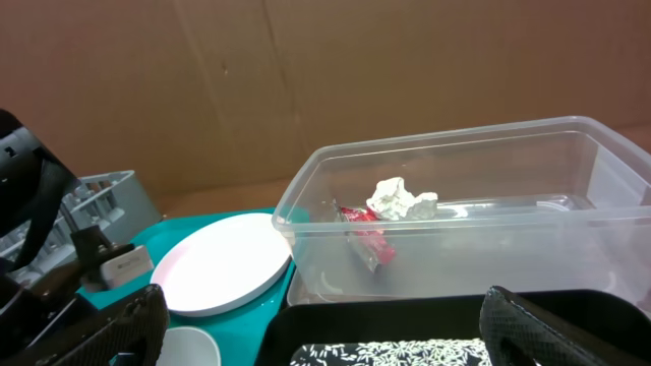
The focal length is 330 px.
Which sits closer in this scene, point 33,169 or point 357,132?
point 33,169

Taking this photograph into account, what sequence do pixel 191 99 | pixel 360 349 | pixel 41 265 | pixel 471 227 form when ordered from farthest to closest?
pixel 191 99 > pixel 41 265 > pixel 360 349 > pixel 471 227

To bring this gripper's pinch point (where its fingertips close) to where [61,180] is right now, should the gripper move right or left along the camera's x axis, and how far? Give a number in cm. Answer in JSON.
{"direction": "left", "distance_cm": 16.9}

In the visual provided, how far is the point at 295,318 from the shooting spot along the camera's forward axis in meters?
0.288

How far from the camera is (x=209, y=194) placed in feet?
2.225

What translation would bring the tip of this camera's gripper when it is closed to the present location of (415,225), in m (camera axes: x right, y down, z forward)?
(0.073, 0.000, 0.165)

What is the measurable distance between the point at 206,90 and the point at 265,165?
6.93 inches

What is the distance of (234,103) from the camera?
0.609 meters

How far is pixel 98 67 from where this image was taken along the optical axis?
614mm

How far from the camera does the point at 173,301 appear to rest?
0.376 metres

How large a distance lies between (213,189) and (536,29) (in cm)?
64.1

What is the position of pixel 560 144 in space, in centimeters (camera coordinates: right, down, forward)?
(26.7, -4.1, 36.6)

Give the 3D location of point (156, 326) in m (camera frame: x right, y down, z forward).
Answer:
(-0.045, 0.040, 0.089)

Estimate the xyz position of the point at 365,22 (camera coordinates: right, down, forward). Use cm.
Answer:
(6.8, -25.0, 51.7)

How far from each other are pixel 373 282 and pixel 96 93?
648mm

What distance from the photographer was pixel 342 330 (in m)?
0.287

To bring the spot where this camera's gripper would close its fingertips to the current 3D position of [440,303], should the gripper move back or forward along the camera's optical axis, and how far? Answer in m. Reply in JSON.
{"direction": "forward", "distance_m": 0.167}

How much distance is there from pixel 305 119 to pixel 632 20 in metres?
0.506

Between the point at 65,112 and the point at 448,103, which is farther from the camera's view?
the point at 65,112

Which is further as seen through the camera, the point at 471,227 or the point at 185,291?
the point at 185,291

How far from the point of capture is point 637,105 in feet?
1.701

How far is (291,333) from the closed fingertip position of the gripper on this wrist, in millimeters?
222

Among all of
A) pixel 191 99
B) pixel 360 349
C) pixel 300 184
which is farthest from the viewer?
pixel 191 99

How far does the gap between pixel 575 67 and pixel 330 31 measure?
386mm

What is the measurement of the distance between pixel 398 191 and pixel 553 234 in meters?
0.178

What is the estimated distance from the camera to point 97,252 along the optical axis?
0.262 metres

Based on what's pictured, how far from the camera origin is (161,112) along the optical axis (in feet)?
2.094
